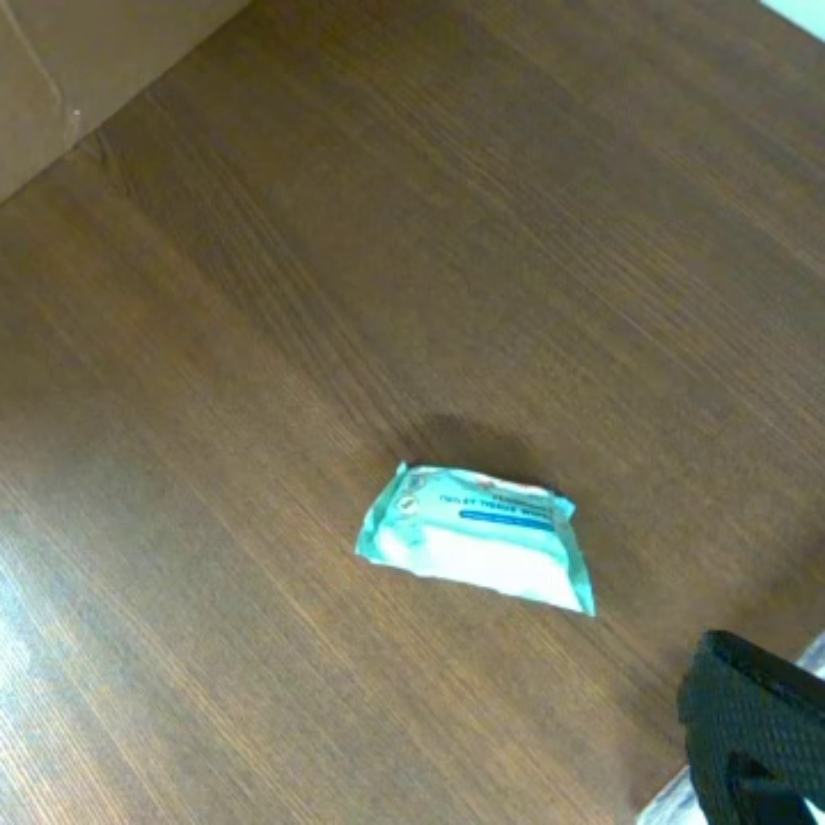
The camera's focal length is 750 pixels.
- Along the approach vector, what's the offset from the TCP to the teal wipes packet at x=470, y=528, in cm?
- 25.4 cm or so.
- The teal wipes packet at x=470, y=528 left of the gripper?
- Nope.
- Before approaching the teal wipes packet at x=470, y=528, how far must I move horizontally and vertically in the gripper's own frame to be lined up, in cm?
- Move 7.8 cm to the right and 15.3 cm down.
